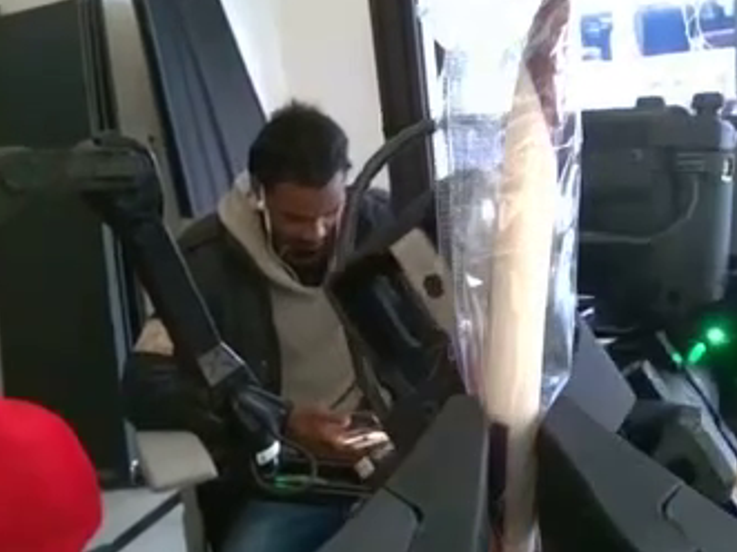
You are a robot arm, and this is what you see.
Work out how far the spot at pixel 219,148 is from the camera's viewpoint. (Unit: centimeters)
Maybe 246.4 cm.
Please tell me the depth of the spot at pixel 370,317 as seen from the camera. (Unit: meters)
I'd estimate 0.194 m.
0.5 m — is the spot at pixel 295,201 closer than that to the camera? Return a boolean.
false
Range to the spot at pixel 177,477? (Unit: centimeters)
Maybe 111.4 cm.
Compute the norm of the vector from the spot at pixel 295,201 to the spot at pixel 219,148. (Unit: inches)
55.4 in or so.
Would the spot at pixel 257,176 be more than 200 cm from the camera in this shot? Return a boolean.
false
